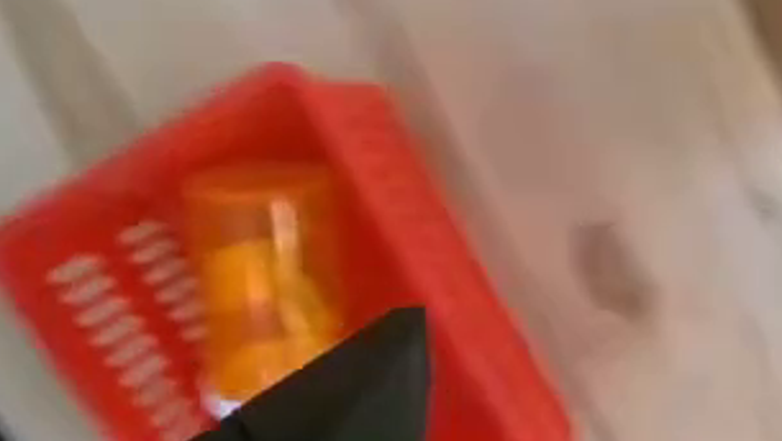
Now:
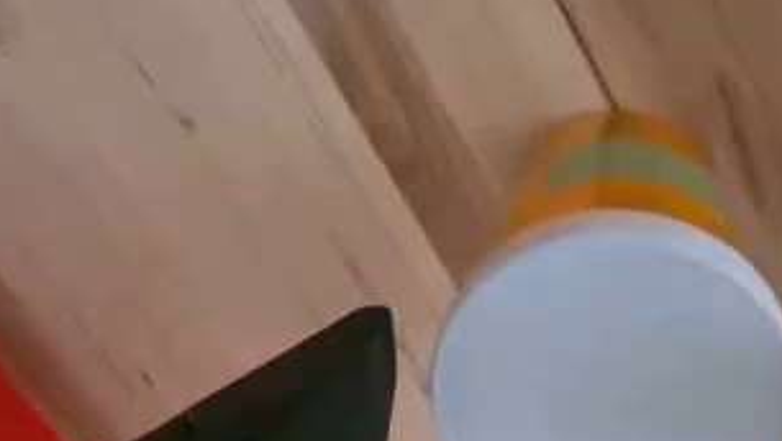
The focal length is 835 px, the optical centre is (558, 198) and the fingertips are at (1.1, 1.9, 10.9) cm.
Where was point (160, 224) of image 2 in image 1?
[561, 53]
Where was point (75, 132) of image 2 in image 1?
out of view
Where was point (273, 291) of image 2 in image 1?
[639, 110]
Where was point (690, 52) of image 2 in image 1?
out of view
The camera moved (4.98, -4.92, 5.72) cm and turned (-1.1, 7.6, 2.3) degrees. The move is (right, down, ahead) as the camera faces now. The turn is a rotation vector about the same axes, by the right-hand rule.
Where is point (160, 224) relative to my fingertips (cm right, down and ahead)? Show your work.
Same point in image 1: (561, 53)
Lens distortion: small
Without the rotation = (561, 53) rotated by (1.1, -7.6, -2.3) degrees = (443, 37)
Disparity in x = 443 - 160 = 283 px
Pixels from centre = 443 - 558 = -115 px
Depth = (focal length * move right - pixels from centre * move ahead) / disparity = (835 * 4.98 - (-115) * 5.72) / 283 = (4158.3 - (-657.8)) / 283 = 4816.1 / 283 = 17.0 cm
Right of the camera = (x - centre x) * depth / focal length = (160 - 558) * 17.0 / 835 = -8.1 cm
Down from the camera = (y - centre y) * depth / focal length = (224 - 198) * 17.0 / 835 = 0.5 cm
From the fingertips = (right, down, depth) - fingertips = (-8.1, 0.5, 17.0) - (1.1, 1.9, 10.9) = (-9.2, -1.4, 6.1) cm
Would closing now pinch that exact spot? no
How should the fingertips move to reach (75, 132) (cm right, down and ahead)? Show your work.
Same point in image 1: out of view, so can't triangulate
Depth: about 16.2 cm
Right of the camera = (x - centre x) * depth / focal length = (75 - 558) * 16.2 / 835 = -9.4 cm
Down from the camera = (y - centre y) * depth / focal length = (132 - 198) * 16.2 / 835 = -1.3 cm
From the fingertips = (right, down, depth) - fingertips = (-9.4, -1.3, 16.2) - (1.1, 1.9, 10.9) = (-10.5, -3.2, 5.3) cm
Would closing now pinch that exact spot? no
